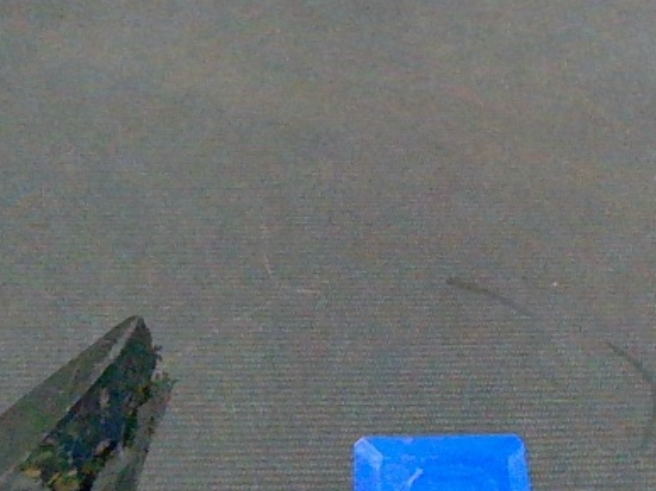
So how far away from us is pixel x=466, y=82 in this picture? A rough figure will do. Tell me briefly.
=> Seen from the camera, pixel x=466, y=82 lies at a depth of 35 centimeters.
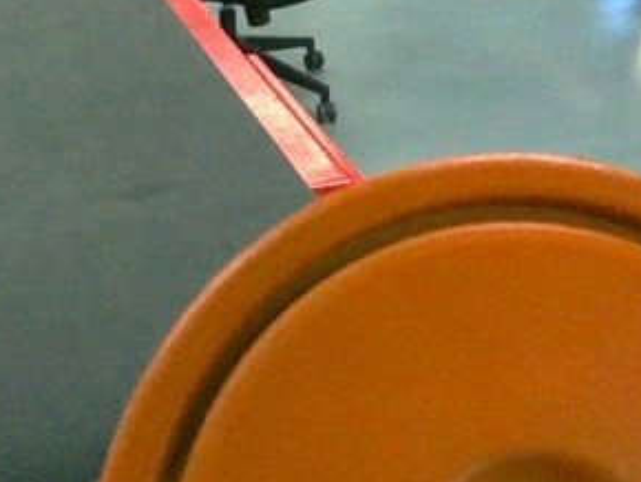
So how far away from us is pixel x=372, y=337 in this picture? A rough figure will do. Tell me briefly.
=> Seen from the camera, pixel x=372, y=337 lies at a depth of 8 centimeters.
